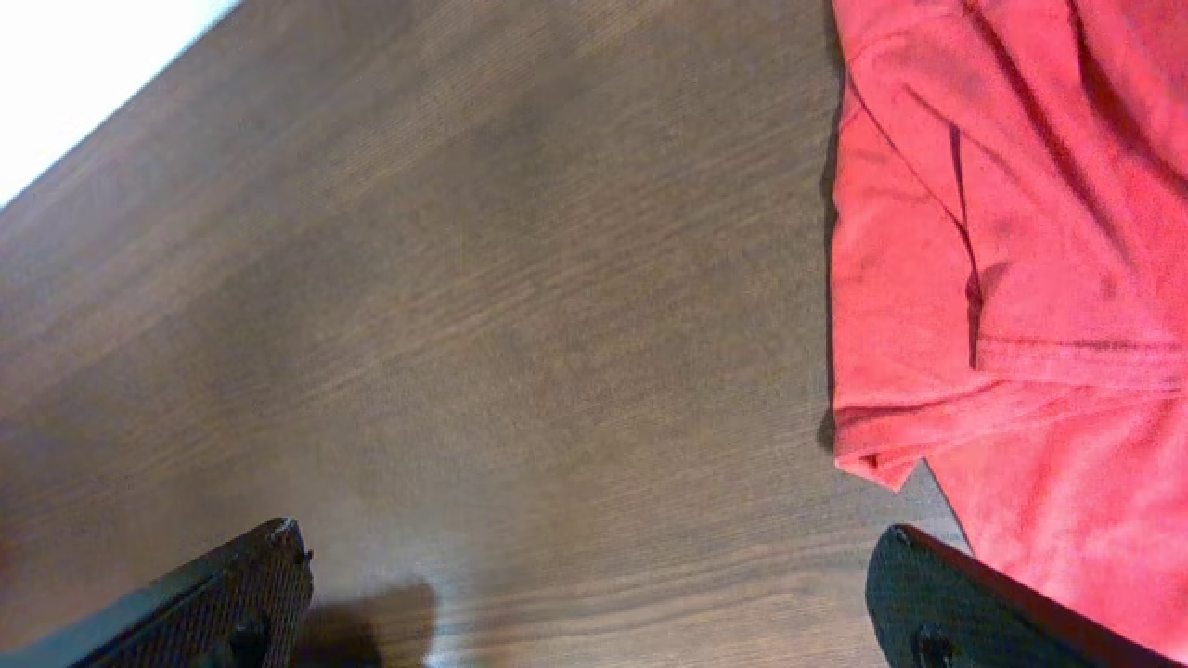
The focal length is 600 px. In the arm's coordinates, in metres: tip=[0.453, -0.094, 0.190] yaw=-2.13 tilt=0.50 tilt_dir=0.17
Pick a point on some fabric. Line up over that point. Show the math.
Fabric: pixel (1008, 281)
Spot straight below the gripper: (738, 382)
Offset right in the image ≈ 0.102 m
Offset up in the image ≈ 0.046 m
Image right, in the arm's axes = (cos(yaw), sin(yaw)) = (cos(-2.13), sin(-2.13)) = (-0.531, -0.848)
Image up, in the arm's axes = (-sin(yaw), cos(yaw)) = (0.848, -0.531)
Move = offset right · image right + offset up · image up = 0.102 · (-0.531, -0.848) + 0.046 · (0.848, -0.531) = (-0.015, -0.111) m
Goal = tip + move = (0.453, -0.094) + (-0.015, -0.111) = (0.438, -0.205) m
Length of the move = √((-0.015)² + (-0.111)²) = 0.112 m
Already lined up (within 0.02 m)? 0.112 ≥ 0.02, so no
